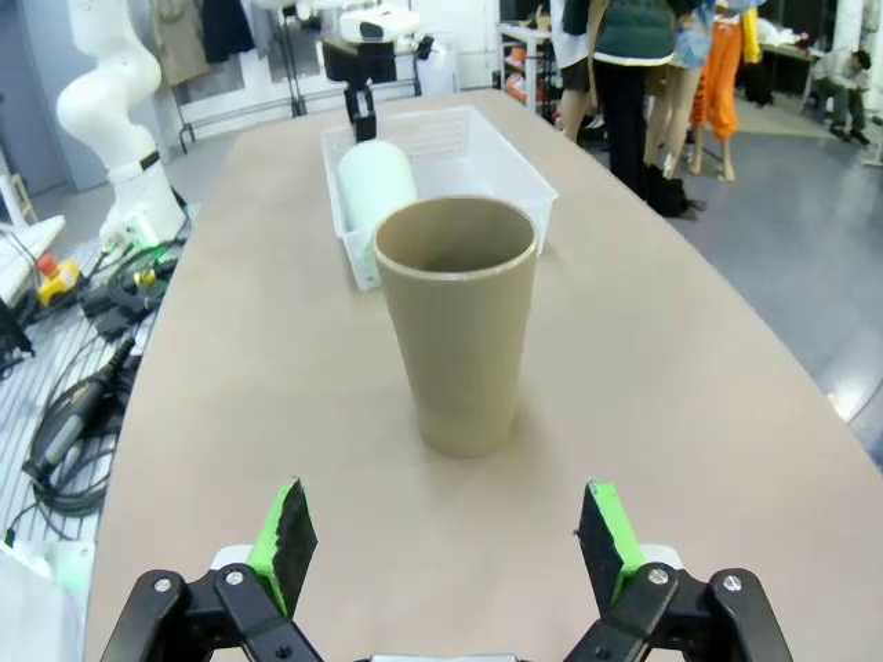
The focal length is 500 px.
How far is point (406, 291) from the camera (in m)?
0.24
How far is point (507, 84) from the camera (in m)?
3.12
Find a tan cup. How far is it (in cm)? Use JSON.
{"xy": [457, 344], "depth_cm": 25.4}
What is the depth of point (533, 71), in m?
2.71
